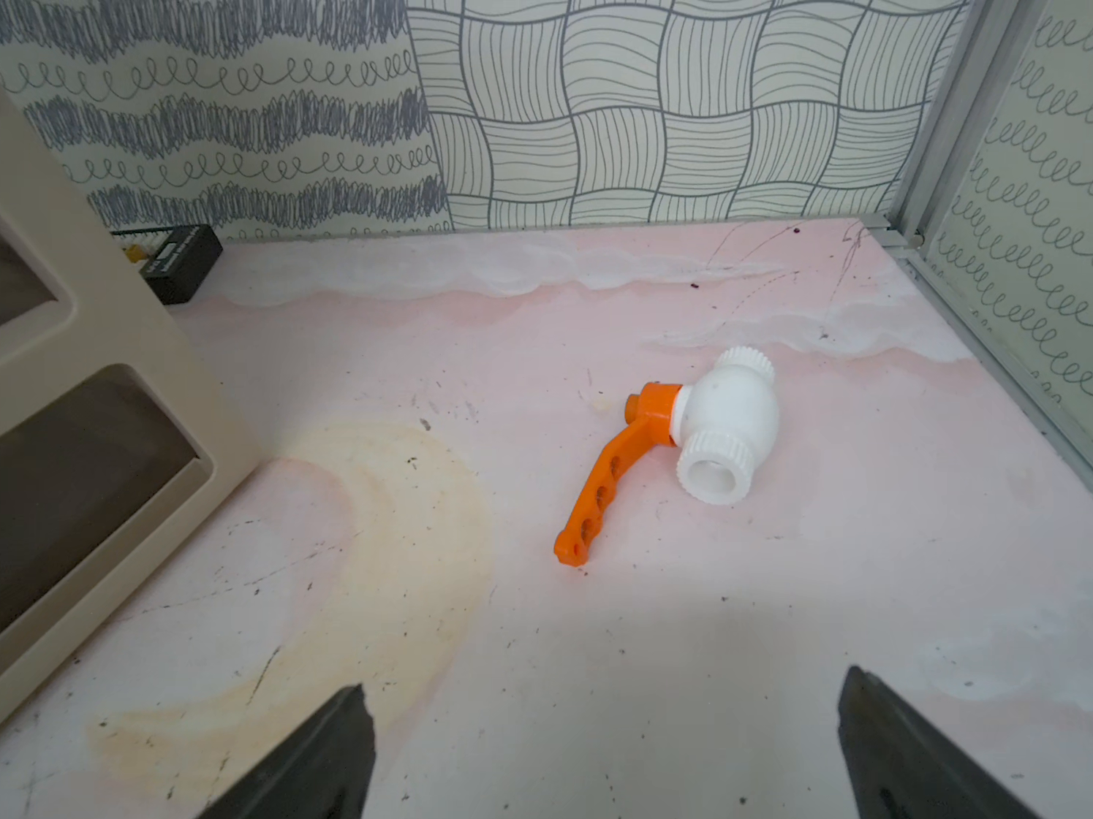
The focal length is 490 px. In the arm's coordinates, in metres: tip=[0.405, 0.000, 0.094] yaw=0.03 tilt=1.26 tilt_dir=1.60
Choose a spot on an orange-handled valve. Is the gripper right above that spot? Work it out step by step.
Orange-handled valve: pixel (650, 406)
Spot straight below the gripper: (603, 802)
Gap right in the image ≈ 0.021 m
Gap up in the image ≈ 0.133 m
Image right, in the arm's axes = (cos(yaw), sin(yaw)) = (cos(0.03), sin(0.03)) = (1.000, 0.030)
Image up, in the arm's axes = (-sin(yaw), cos(yaw)) = (-0.030, 1.000)
Move = gap right × image right + gap up × image up = 0.021 × (1.000, 0.030) + 0.133 × (-0.030, 1.000) = (0.017, 0.134) m
New position = tip + move = (0.405, 0.000) + (0.017, 0.134) = (0.422, 0.134) m
Distance to move = √(0.017² + 0.134²) = 0.135 m
Lined up (within 0.02 m)? 0.135 ≥ 0.02, so no
